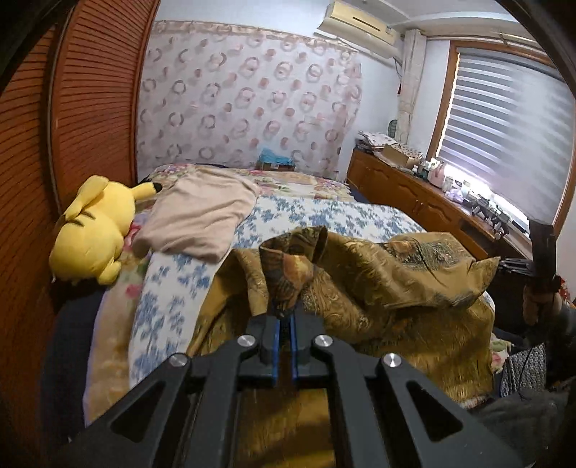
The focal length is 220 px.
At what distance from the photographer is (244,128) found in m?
1.907

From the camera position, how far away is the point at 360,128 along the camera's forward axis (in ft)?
7.107

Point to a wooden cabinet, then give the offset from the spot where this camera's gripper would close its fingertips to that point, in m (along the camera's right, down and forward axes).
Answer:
[425,201], offset (1.072, -0.322, 1.310)

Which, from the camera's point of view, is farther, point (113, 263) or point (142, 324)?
point (113, 263)

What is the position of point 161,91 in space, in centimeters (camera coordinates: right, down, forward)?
(-113.2, -134.4, 144.5)

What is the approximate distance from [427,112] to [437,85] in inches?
13.47

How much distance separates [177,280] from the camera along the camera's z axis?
25.9 centimetres

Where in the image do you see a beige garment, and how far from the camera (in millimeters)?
(205,212), 362 millimeters

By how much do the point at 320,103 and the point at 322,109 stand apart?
7.2cm

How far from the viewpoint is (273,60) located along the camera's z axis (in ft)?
5.152

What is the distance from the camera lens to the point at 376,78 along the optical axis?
71.84 inches

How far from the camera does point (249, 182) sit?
0.485 metres

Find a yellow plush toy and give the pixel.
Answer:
(94, 230)

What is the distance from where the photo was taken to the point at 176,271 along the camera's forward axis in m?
0.272

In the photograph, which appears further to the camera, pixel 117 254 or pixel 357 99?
pixel 357 99

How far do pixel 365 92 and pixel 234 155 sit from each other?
1.577 m

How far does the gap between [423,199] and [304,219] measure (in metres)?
1.444

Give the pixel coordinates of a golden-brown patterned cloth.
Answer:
(389, 288)

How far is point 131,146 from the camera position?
932 millimetres

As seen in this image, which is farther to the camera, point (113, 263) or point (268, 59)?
point (268, 59)

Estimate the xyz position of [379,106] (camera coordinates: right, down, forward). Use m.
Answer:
(1.069, -1.509, 2.040)
